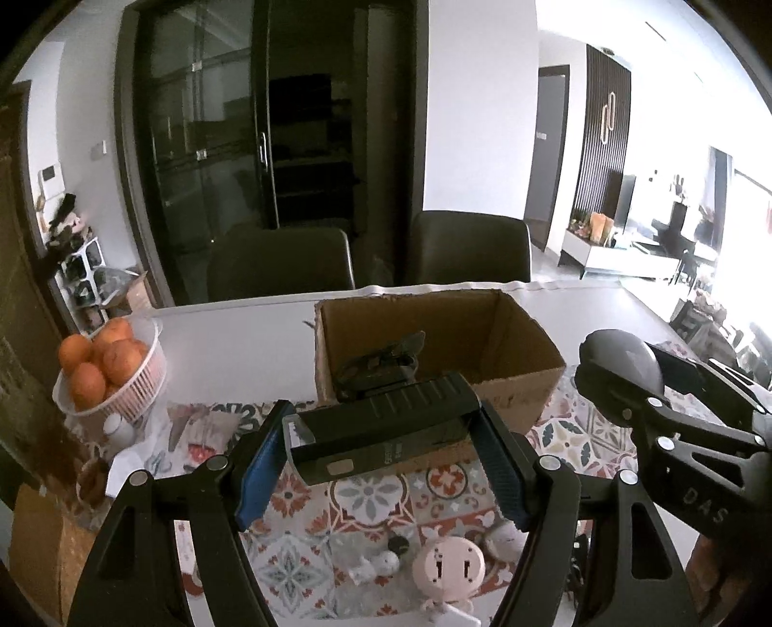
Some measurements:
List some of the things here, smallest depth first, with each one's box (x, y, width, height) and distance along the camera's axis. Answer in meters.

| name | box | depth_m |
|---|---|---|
| pink round power strip | [413, 537, 72, 66] | 0.196 |
| small white figurine | [348, 550, 52, 36] | 0.211 |
| small white figurine | [484, 519, 44, 44] | 0.218 |
| patterned tablecloth | [133, 367, 578, 252] | 0.231 |
| white plastic basket | [52, 318, 115, 113] | 0.325 |
| cardboard box | [315, 290, 250, 182] | 0.349 |
| black chair | [207, 224, 147, 77] | 0.630 |
| black chair | [406, 210, 125, 75] | 0.799 |

